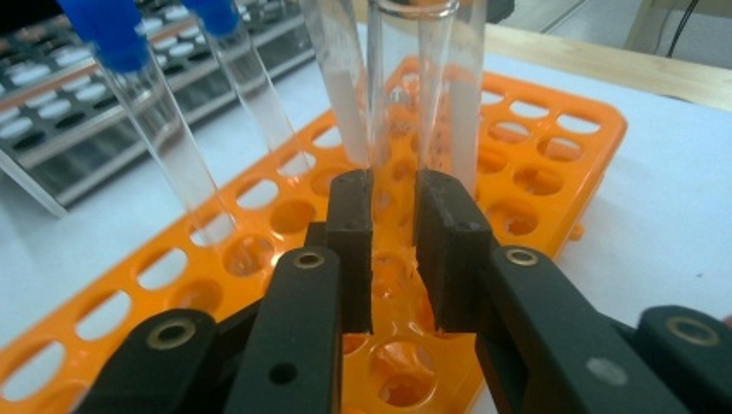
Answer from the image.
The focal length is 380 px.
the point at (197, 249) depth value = 5.4 inches
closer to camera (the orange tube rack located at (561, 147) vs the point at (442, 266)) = The point at (442, 266)
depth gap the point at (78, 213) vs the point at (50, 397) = 5.0 inches
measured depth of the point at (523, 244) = 4.9 inches
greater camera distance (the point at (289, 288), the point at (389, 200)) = The point at (389, 200)
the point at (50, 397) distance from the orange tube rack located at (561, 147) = 7.8 inches
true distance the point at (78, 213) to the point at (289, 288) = 9.3 inches
